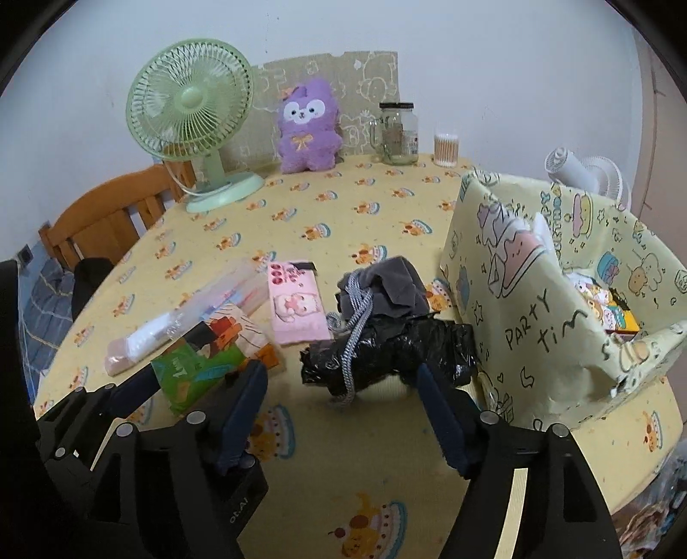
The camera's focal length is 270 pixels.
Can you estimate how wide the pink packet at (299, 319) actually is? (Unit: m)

I'd put it at 0.040 m.

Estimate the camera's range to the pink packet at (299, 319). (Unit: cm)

18.8 cm or so.

